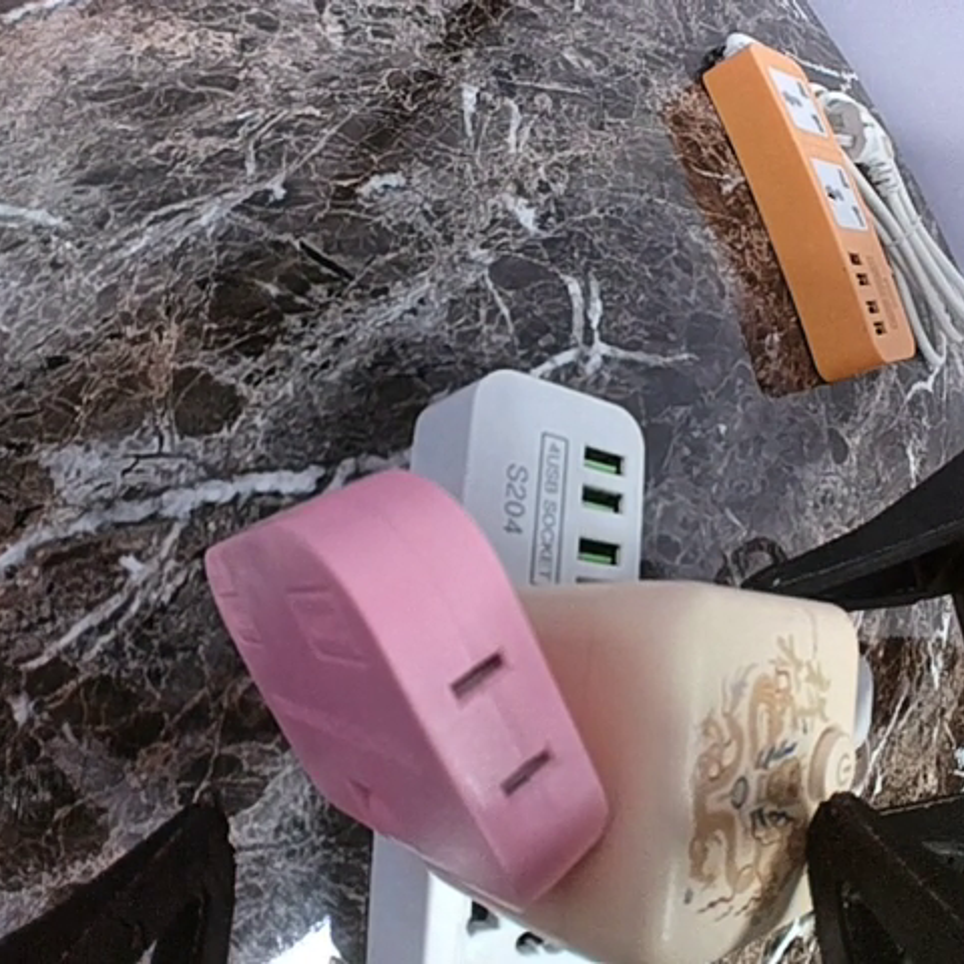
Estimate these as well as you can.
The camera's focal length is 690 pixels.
Q1. To find the pink adapter located at <370, 607> in the image after spotting the orange power strip, should I look left or right?
A1. left

Q2. If the robot's rightward approach in the camera view was meant to end in line with the orange power strip, which error did it make, overshot or stopped short?
A2. stopped short

Q3. Were both items moved onto the same ray from the camera without changing their distances, which would be the occluded one, the orange power strip or the pink adapter located at <370, 607>?
A3. the orange power strip

Q4. To help someone find the beige cube adapter located at <709, 693>, should I tell them to look left of the pink adapter located at <370, 607> in the image?
A4. no

